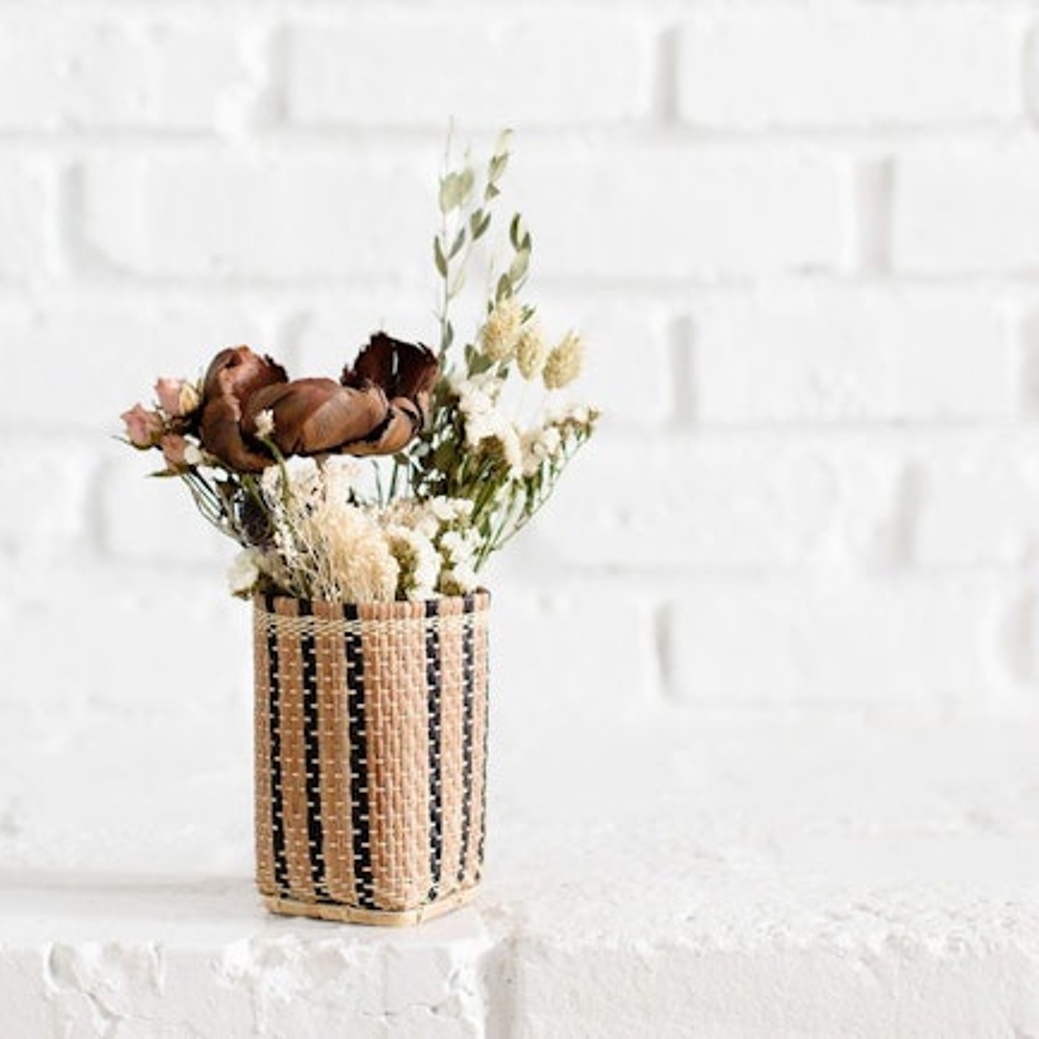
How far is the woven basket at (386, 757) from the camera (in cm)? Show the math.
Edge pixels: (375, 603), (375, 926)
Actual span: about 12.8 cm
Apparent span = 926 - 603 = 323 px
Focal length: about 1980 px
Distance = focal length * actual span / apparent span = 1980 * 12.8 / 323 = 78.5 cm
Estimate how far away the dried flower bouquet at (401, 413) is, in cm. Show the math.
Edge pixels: (121, 438), (509, 149)
Actual span: about 19.4 cm
Apparent span = sqrt((509 - 121)^2 + (438 - 149)^2) = 484 px
Distance = focal length * actual span / apparent span = 1980 * 19.4 / 484 = 79.4 cm
